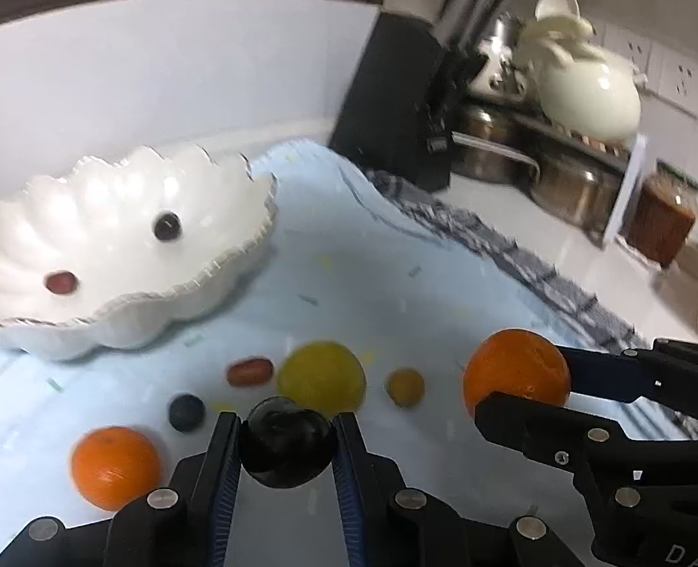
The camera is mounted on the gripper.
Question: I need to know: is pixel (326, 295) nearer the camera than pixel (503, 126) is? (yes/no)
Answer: yes

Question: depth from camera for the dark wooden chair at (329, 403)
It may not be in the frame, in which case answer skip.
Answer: skip

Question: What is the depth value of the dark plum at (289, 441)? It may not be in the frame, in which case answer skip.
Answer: 10.4cm

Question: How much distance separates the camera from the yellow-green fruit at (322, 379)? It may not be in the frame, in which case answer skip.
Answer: 20.0cm

